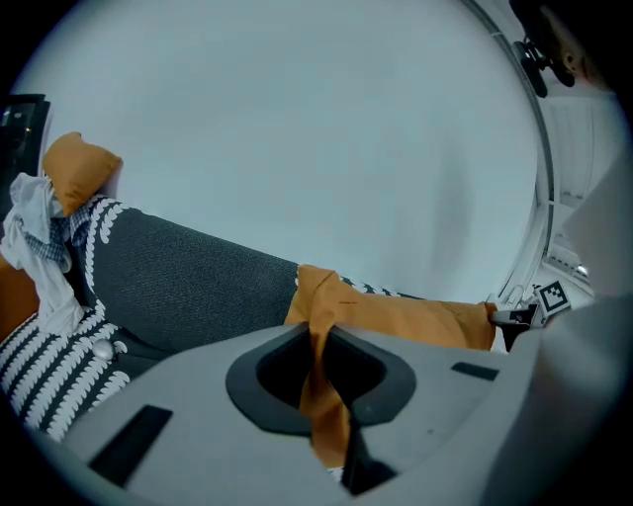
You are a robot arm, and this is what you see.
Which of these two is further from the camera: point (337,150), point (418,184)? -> point (418,184)
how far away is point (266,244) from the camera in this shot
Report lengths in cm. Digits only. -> 30.4
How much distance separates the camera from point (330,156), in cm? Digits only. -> 27.0
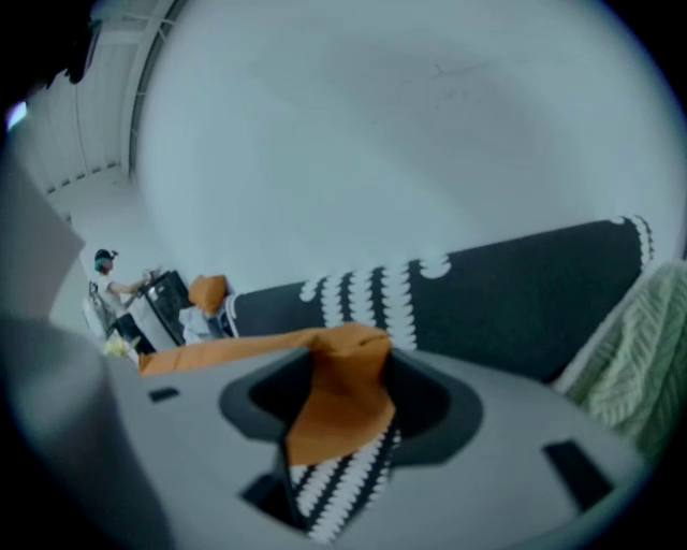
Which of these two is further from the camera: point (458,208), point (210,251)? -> point (210,251)
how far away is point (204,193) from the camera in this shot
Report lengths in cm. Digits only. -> 44.5
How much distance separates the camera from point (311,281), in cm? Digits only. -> 37.6
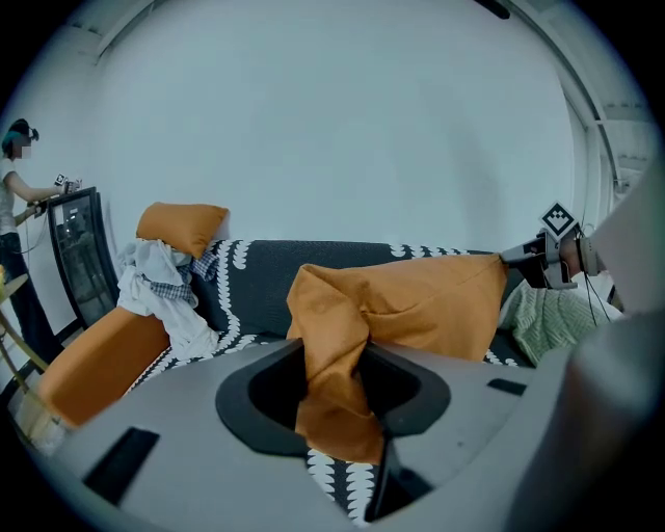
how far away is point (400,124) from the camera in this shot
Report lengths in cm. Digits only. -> 36.0
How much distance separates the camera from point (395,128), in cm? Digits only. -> 36.6
